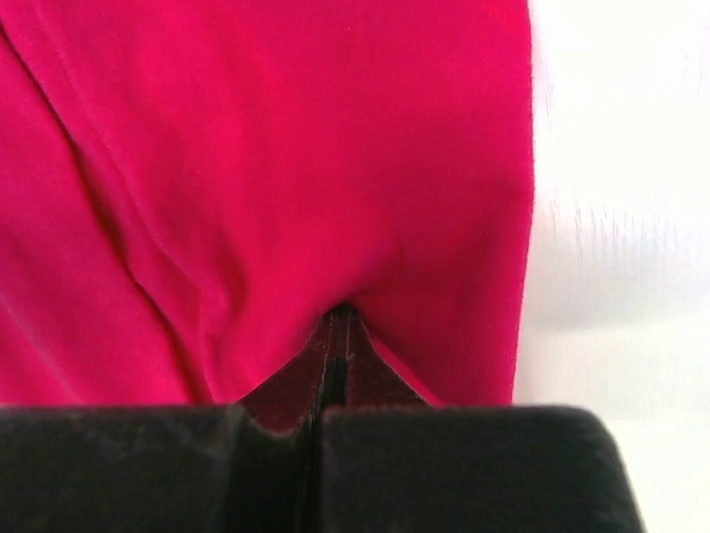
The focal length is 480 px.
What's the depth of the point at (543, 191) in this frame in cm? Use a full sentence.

The point at (543, 191) appears at a camera distance of 11.6 cm.

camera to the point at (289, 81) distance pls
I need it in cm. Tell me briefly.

The point at (289, 81) sits 11.2 cm from the camera.

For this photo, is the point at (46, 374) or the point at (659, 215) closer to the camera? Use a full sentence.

Depth-wise, of the point at (46, 374) and the point at (659, 215), the nearer is the point at (659, 215).

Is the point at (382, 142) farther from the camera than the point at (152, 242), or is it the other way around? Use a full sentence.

Comparing how far the point at (382, 142) and the point at (152, 242) are from the camera, the farther is the point at (152, 242).

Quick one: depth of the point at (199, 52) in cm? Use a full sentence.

Looking through the camera, the point at (199, 52) is about 11.6 cm away.

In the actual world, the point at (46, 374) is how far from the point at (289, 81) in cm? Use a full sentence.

The point at (46, 374) and the point at (289, 81) are 15.4 cm apart.

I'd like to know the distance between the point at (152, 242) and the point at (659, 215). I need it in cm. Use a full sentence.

The distance separating the point at (152, 242) and the point at (659, 215) is roughly 14.0 cm.

